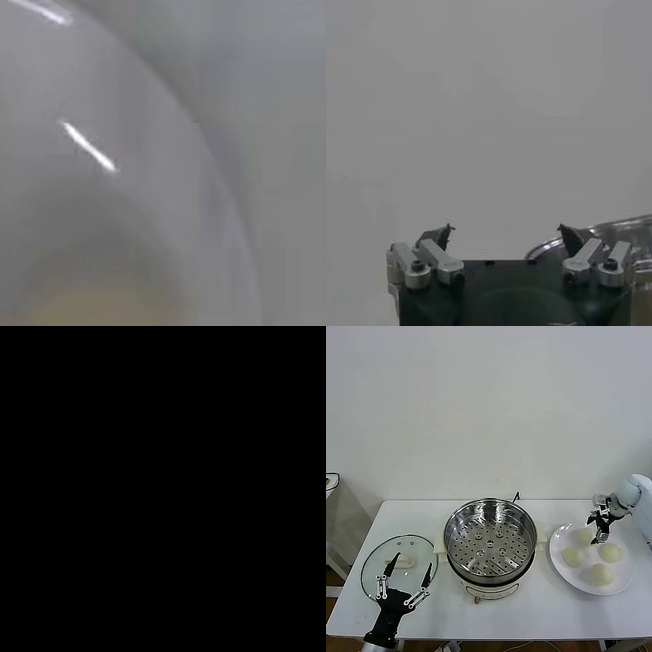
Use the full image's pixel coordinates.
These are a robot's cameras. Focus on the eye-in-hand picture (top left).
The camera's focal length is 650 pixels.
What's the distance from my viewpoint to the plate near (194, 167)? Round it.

28 cm

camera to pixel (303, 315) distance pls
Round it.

31 cm

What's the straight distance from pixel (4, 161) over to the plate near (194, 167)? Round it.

8 cm

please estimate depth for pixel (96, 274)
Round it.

27 cm

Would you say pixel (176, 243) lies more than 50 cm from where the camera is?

No

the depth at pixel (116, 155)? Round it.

28 cm

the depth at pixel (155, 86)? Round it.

28 cm

